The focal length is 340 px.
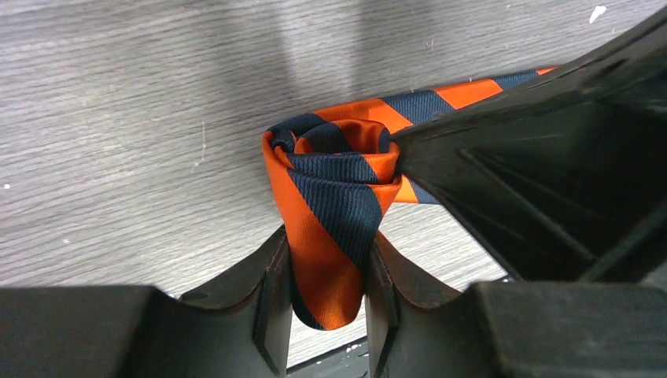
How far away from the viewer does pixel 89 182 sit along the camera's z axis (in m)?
0.14

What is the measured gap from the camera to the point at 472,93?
0.17 metres

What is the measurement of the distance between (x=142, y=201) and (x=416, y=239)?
0.518 feet

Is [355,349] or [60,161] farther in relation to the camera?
[355,349]

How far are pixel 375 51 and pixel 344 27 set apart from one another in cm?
1.8

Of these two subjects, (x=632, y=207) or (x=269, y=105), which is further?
(x=269, y=105)

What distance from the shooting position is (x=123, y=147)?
0.14 m

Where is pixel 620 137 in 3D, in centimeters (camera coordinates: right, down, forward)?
(6.4, -1.2, 7.5)

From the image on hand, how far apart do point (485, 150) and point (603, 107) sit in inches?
1.29

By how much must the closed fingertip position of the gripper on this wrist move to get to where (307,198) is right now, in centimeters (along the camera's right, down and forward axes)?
(-0.5, -1.6, -4.6)

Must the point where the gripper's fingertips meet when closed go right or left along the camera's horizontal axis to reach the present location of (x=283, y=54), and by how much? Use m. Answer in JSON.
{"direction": "left", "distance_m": 0.018}

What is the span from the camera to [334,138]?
144mm

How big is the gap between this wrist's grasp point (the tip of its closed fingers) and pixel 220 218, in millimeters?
55

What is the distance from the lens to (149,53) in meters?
0.12

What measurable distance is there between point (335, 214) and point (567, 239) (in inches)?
2.53

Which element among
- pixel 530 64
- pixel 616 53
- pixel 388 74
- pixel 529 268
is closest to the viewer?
pixel 616 53

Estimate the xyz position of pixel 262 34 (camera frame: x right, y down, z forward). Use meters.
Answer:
(-0.028, -0.062, 0.133)

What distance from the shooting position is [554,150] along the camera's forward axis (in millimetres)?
87

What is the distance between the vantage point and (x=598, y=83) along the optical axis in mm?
69

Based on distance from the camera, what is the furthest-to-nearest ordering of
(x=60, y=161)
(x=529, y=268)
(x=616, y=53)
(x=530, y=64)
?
(x=530, y=64) → (x=60, y=161) → (x=529, y=268) → (x=616, y=53)

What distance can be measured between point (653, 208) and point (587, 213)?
17mm

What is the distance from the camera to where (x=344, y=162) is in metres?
0.10

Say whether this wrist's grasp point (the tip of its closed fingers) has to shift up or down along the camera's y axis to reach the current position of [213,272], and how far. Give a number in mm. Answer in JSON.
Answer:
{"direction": "down", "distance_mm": 25}

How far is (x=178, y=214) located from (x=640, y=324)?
161mm

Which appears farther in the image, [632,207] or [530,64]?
[530,64]

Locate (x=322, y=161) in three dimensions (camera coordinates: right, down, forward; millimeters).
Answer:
(-3, -9, 103)

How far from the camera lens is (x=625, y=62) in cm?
6.6
